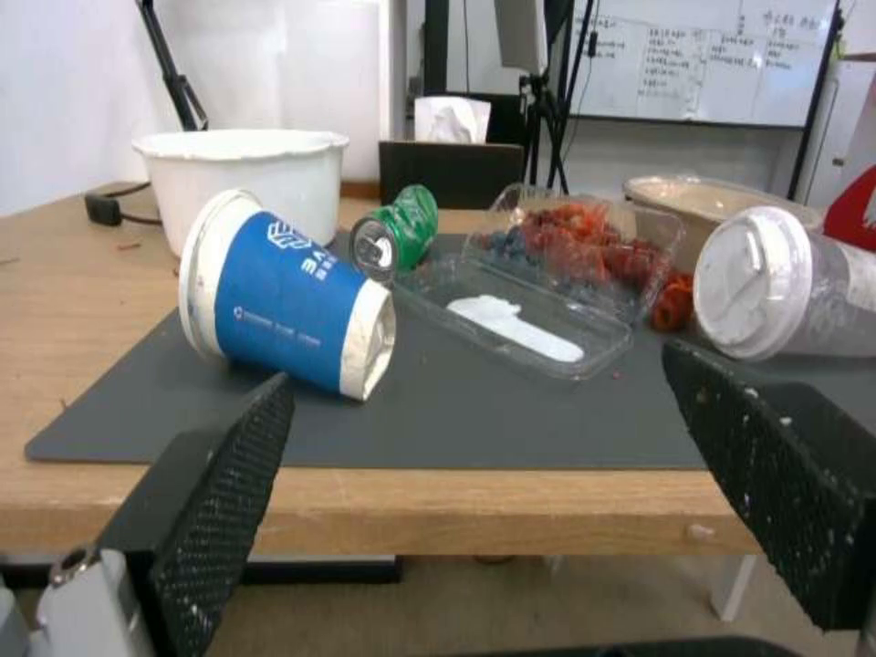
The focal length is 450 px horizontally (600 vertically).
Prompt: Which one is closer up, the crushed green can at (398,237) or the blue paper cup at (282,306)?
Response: The blue paper cup

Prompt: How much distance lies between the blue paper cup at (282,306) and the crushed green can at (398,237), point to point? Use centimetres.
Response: 17.2 centimetres

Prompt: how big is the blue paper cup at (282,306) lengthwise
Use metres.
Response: 0.134 metres

